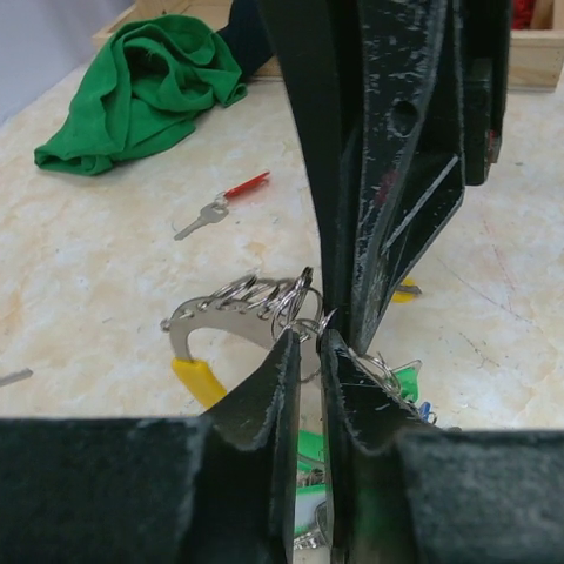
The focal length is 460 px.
Operator: how long is the green cloth at (165,69)
Roughly is fine.
Robot: approx. 246 mm
Operator: How far off is the red-tagged key at (261,179) from whoever took this picture? Roughly is fine.
Robot: approx. 423 mm
Operator: Work out how far the green cloth at (165,69) is from the camera's viewpoint. Roughly is fine.
Robot: approx. 461 mm
